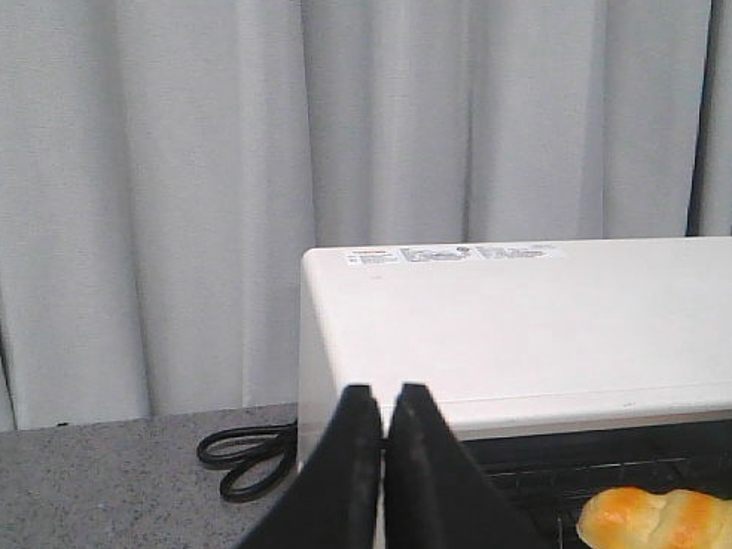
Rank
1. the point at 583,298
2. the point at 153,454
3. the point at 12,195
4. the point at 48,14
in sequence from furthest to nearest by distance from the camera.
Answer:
the point at 153,454
the point at 12,195
the point at 48,14
the point at 583,298

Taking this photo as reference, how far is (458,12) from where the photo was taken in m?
0.59

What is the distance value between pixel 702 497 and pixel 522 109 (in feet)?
1.19

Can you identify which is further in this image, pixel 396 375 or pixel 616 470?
pixel 616 470

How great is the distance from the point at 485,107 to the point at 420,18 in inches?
3.91

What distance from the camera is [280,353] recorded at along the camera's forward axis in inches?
25.53

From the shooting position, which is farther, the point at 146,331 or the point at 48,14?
the point at 146,331

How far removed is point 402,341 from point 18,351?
1.236 feet

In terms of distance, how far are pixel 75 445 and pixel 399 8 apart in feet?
1.42

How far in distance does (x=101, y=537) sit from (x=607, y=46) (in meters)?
0.55

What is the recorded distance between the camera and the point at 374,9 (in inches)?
22.35

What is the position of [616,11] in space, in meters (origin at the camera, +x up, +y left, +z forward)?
(0.226, -0.215, 0.614)

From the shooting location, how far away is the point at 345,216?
641mm

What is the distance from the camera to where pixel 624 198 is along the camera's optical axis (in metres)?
0.69

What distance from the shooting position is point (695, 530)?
1.068 feet

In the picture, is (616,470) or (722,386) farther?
(616,470)

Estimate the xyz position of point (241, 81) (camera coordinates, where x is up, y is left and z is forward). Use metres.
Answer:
(0.145, 0.093, 0.545)

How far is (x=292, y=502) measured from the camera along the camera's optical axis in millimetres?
80

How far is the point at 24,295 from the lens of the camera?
1.895 ft

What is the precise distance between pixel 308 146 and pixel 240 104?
64 millimetres

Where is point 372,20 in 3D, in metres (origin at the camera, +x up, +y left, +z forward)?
(0.202, -0.005, 0.572)

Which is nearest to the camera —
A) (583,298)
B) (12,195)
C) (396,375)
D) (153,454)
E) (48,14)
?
(396,375)

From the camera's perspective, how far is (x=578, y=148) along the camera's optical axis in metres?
0.63
